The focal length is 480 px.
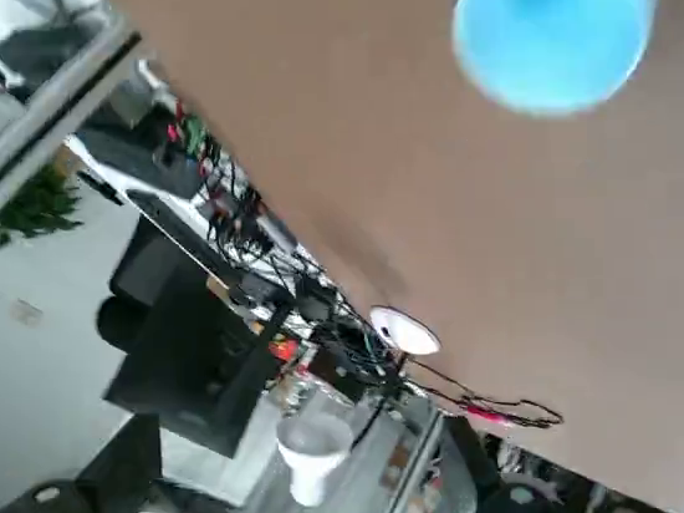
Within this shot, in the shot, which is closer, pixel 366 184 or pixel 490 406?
pixel 366 184

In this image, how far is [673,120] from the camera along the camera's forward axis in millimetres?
297

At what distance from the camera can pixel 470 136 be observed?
1.309 ft

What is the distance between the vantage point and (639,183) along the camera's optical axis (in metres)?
0.349

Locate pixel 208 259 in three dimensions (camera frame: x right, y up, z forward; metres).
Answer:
(-0.325, -0.008, 1.165)

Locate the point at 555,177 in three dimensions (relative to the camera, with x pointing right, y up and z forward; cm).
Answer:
(17.0, 6.3, 38.8)

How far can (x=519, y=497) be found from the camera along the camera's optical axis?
0.095 meters

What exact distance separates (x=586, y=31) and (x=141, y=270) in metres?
1.922

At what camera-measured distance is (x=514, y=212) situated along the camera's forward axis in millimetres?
451

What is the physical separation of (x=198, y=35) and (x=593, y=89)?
392 mm

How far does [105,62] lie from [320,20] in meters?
0.256

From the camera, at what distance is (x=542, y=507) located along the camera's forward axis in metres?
0.092

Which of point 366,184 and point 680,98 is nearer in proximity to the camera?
point 680,98

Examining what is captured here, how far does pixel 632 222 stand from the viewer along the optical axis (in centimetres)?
38.3

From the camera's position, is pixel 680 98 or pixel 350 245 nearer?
pixel 680 98

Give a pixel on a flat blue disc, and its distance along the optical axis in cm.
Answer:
(552, 29), 23.0 cm

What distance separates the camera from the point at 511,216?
457 millimetres

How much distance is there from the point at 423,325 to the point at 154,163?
509 mm
